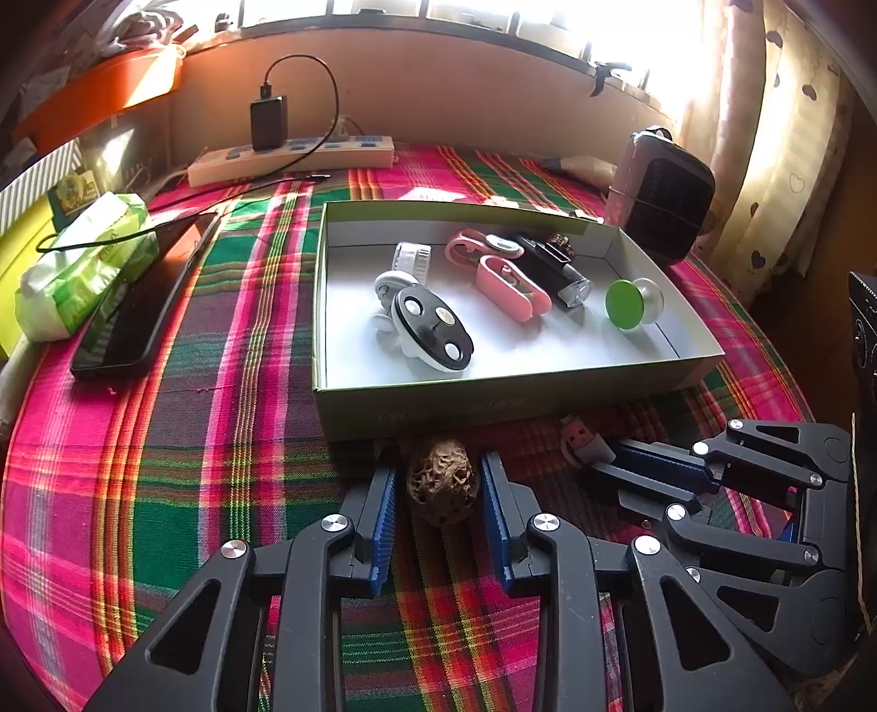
If each object's y is its pixel distance from the top edge of the image, which is farther from zero, the white ribbed cap at <412, 257> or the wrinkled brown walnut?
[A] the wrinkled brown walnut
[B] the white ribbed cap
[A]
If the wrinkled brown walnut were perfectly sharp in this shot, would any blur on the pink clip come from it being behind the focus or in front of the focus?
[A] in front of the focus
[B] behind the focus
[B]
If two balls were rolled at equal speed straight from the camera, one to the black oval disc and one to the wrinkled brown walnut, which object would be hit first, the black oval disc or the wrinkled brown walnut?
[A] the wrinkled brown walnut
[B] the black oval disc
[A]
Would a right-to-left scan of this photo reach the white ribbed cap at <412, 257> before the green-capped spool?
[A] no
[B] yes
[A]
Printing this photo line by line beginning at the top, would the pink clip start printing later than the wrinkled brown walnut?
[A] no
[B] yes
[A]
When the green-capped spool and the white ribbed cap at <412, 257> are slid together sideways, which edge of the green-capped spool makes contact, left or right?
[A] right
[B] left
[B]
